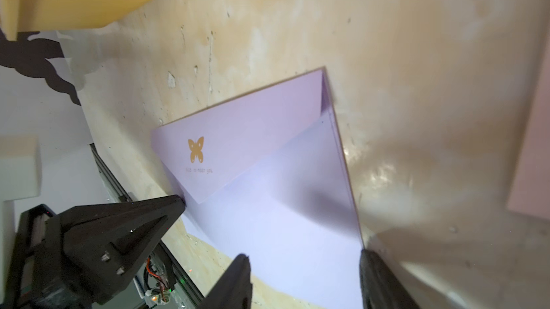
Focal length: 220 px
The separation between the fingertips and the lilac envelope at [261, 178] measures 0.051 metres.
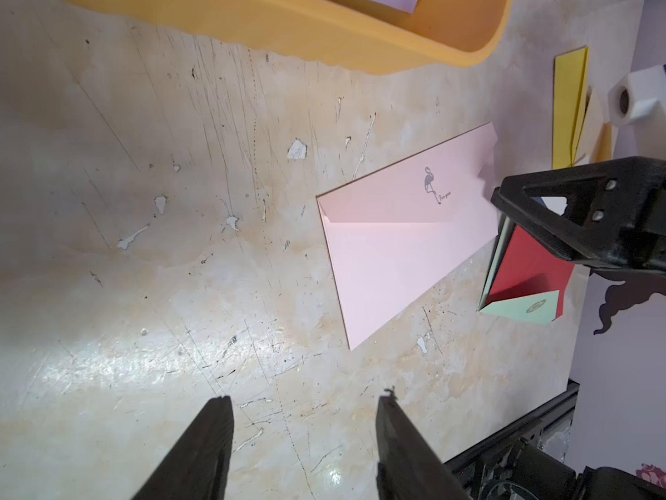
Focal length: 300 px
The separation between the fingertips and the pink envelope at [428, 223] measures 0.210 metres.
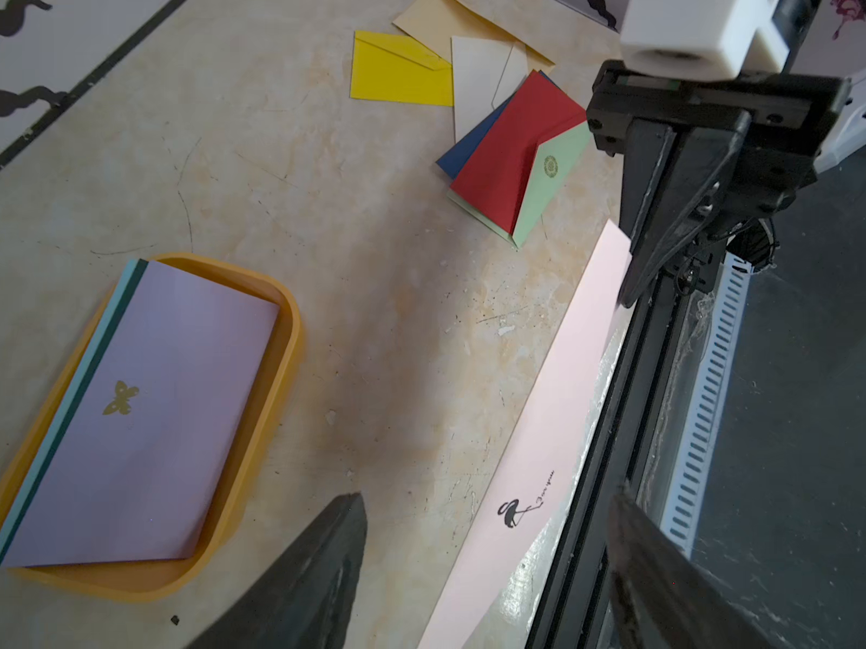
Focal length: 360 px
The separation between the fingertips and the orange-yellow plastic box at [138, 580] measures 0.338 metres.
